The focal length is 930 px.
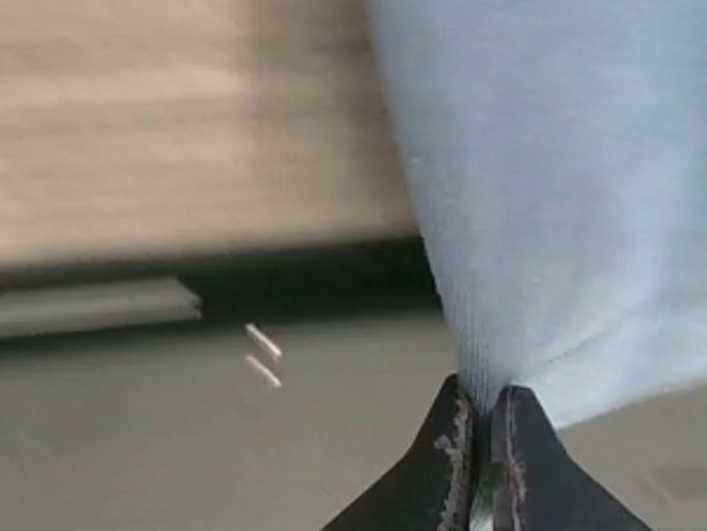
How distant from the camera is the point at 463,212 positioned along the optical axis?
0.577 feet

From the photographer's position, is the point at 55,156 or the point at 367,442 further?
the point at 367,442

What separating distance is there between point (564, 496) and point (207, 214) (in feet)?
0.324

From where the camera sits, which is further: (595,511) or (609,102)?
(609,102)

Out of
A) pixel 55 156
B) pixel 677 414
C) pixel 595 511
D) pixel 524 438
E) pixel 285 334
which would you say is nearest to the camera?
pixel 595 511

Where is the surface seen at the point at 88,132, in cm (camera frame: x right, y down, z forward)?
(-4.4, -2.2, 16.5)

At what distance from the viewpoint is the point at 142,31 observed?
0.159 m

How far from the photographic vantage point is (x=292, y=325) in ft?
0.619

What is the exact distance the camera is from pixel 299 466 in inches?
8.04

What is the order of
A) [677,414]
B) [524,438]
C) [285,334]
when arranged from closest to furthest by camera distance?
[524,438] < [285,334] < [677,414]

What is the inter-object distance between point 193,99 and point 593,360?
0.318 ft

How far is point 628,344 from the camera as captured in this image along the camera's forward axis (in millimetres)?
197

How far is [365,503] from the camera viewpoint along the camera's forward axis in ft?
0.322

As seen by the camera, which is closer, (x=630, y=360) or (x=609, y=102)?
(x=609, y=102)

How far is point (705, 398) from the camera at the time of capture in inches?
8.63

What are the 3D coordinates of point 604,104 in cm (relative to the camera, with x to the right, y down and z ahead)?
(4.8, -3.1, 17.3)

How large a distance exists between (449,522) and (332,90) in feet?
0.318

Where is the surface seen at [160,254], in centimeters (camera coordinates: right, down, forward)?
(-3.4, -0.2, 17.7)

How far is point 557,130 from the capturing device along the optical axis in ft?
0.567

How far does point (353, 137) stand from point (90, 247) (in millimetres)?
51

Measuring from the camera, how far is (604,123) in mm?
174

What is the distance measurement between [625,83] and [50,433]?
0.130 m

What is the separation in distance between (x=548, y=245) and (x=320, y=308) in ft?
0.155
